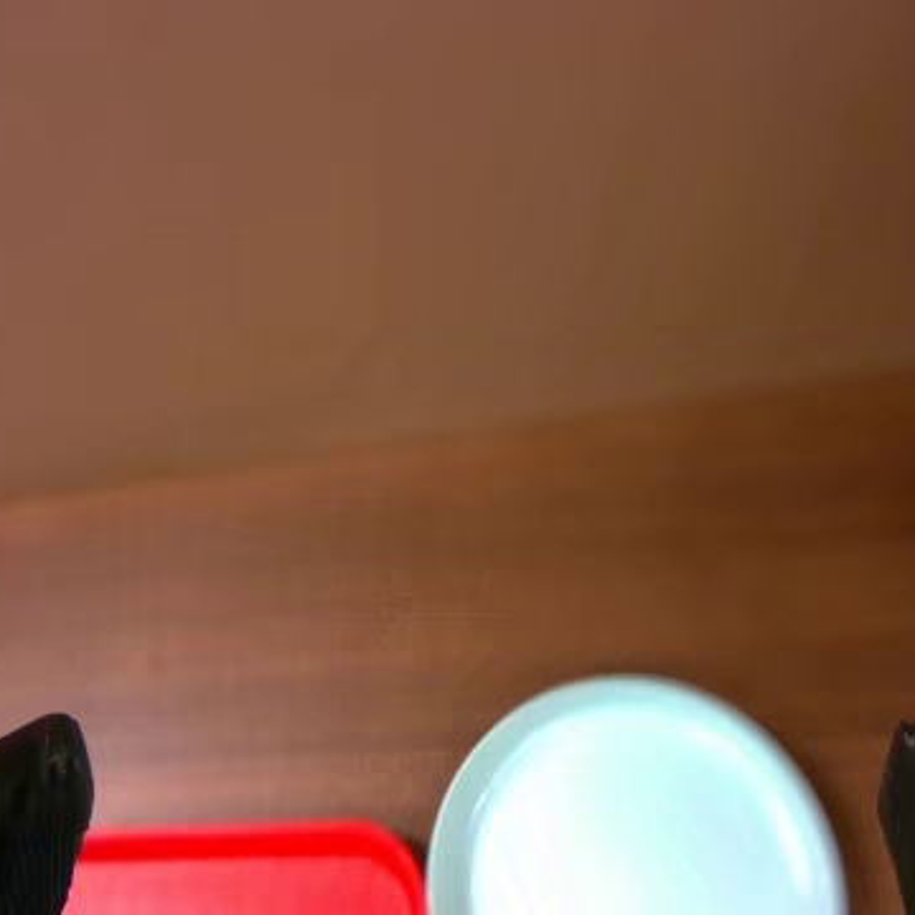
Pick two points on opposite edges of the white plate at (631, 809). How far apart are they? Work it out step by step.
Actual size ≈ 17.8 cm
Opposite edges: (448, 795), (812, 795)
Size in pixels = 812 − 448 = 364 px
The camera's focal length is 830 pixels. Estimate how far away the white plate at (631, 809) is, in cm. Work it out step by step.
Depth = focal length × actual size ÷ size in pixels = 830 × 17.8 ÷ 364 = 40.6 cm
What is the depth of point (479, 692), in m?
0.48
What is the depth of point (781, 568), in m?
0.49
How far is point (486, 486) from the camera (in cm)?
57.4
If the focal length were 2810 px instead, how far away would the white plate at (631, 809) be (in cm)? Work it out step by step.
Depth = focal length × actual size ÷ size in pixels = 2810 × 17.8 ÷ 364 = 137.4 cm
